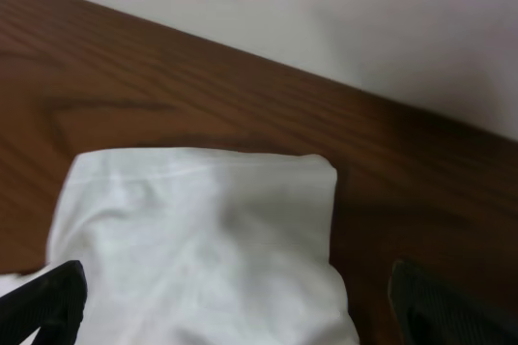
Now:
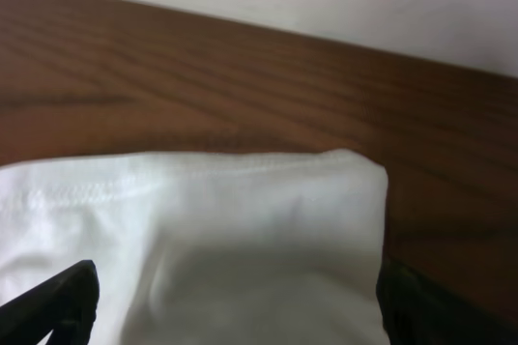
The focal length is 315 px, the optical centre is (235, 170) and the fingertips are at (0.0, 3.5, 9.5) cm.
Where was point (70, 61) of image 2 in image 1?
[127, 74]
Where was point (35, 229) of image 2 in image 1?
[113, 193]
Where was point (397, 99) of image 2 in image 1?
[356, 123]
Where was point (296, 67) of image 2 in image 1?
[290, 93]
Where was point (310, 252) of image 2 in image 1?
[291, 218]
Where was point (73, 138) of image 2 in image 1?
[135, 133]
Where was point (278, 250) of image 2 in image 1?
[272, 216]
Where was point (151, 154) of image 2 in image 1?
[190, 148]
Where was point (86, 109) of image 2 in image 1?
[142, 112]
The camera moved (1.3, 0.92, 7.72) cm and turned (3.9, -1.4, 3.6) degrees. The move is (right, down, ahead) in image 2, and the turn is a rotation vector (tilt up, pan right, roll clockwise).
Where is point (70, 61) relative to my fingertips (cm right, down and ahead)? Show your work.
Same point in image 1: (127, 74)
Lens distortion: small
Corrected for the turn = (127, 74) rotated by (-3.9, 1.4, -3.6) degrees = (132, 104)
Shift in x = 132 - 70 = 62 px
Pixels from centre = 132 - 235 = -103 px
Depth = (focal length × move right - pixels from centre × move ahead) / shift = (315 × 1.3 - (-103) × 7.72) / 62 = (409.5 - (-795.16)) / 62 = 1204.66 / 62 = 19.4 cm
Right of the camera ≈ -10.3 cm
Down from the camera ≈ -6.8 cm
Offset = (right, down, depth) - fingertips = (-10.3, -6.8, 19.4) - (0.0, 3.5, 9.5) = (-10.3, -10.3, 9.9) cm
Would the fingertips close on that exact spot? no
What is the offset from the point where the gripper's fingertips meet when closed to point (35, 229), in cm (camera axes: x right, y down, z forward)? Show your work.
Same point in image 1: (113, 193)
Lens distortion: small
Corrected for the turn = (113, 193) rotated by (-3.9, 1.4, -3.6) degrees = (123, 222)
Shift in x = 123 - 35 = 88 px
Pixels from centre = 123 - 235 = -112 px
Depth = (focal length × move right - pixels from centre × move ahead) / shift = (315 × 1.3 - (-112) × 7.72) / 88 = (409.5 - (-864.64)) / 88 = 1274.14 / 88 = 14.5 cm
Right of the camera = (x - centre x) × depth / focal length = (35 - 235) × 14.5 / 315 = -9.2 cm
Down from the camera = (y - centre y) × depth / focal length = (229 - 170) × 14.5 / 315 = 2.7 cm
Offset = (right, down, depth) - fingertips = (-9.2, 2.7, 14.5) - (0.0, 3.5, 9.5) = (-9.2, -0.8, 5.0) cm
Would the fingertips close on that exact spot? no
